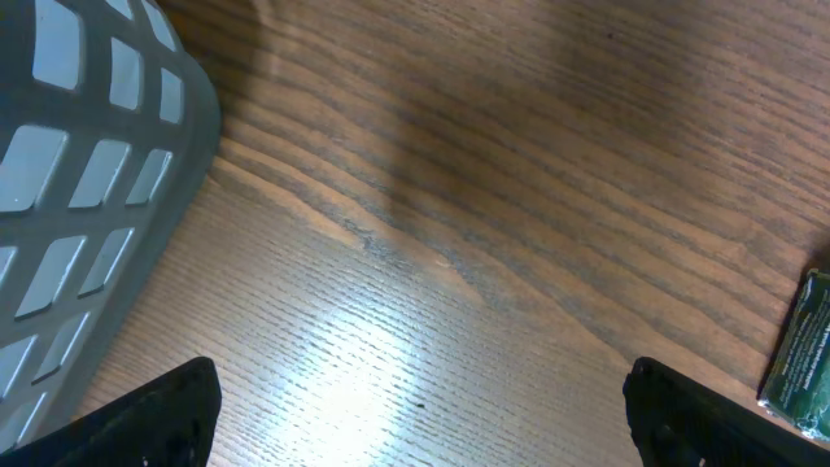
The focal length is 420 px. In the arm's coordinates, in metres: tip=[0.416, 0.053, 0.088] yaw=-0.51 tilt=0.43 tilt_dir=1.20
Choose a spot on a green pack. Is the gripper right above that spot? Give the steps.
Green pack: pixel (794, 400)
Going straight down, the gripper lands at: (430, 301)
Error right in the image ~ 0.151 m
Error up in the image ~ -0.035 m
Image right, in the arm's axes = (cos(yaw), sin(yaw)) = (cos(-0.51), sin(-0.51)) = (0.873, -0.488)
Image up, in the arm's axes = (-sin(yaw), cos(yaw)) = (0.488, 0.873)
Move = error right * image right + error up * image up = 0.151 * (0.873, -0.488) + (-0.035) * (0.488, 0.873) = (0.115, -0.104) m
Goal = tip + move = (0.416, 0.053) + (0.115, -0.104) = (0.531, -0.051) m
Length of the move = sqrt(0.115**2 + (-0.104)**2) = 0.155 m
Lined up (within 0.02 m)? 0.155 >= 0.02, so no
